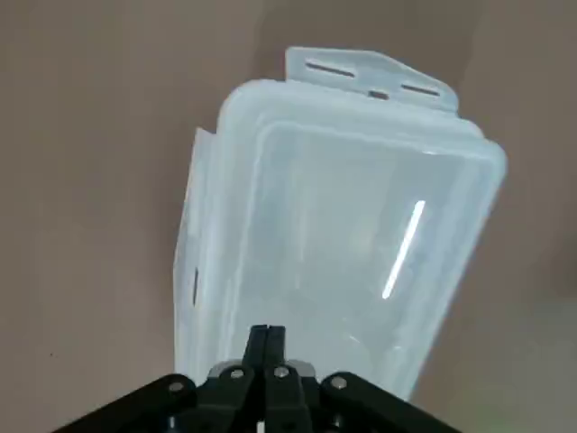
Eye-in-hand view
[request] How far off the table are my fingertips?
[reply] 17.9 centimetres
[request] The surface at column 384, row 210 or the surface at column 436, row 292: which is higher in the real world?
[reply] the surface at column 436, row 292
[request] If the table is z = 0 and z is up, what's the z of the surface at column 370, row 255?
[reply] 3.4 centimetres
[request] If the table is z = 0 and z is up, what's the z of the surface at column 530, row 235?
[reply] 0.0 centimetres
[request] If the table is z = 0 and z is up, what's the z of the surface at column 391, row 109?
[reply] 12.4 centimetres
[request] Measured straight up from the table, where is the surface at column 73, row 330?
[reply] 0.0 centimetres
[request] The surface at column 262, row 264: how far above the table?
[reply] 4.7 centimetres
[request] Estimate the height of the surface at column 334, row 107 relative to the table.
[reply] 12.5 centimetres
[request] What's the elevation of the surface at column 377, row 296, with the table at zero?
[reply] 3.8 centimetres
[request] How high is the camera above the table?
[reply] 30.2 centimetres
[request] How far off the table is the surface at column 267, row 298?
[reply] 4.8 centimetres
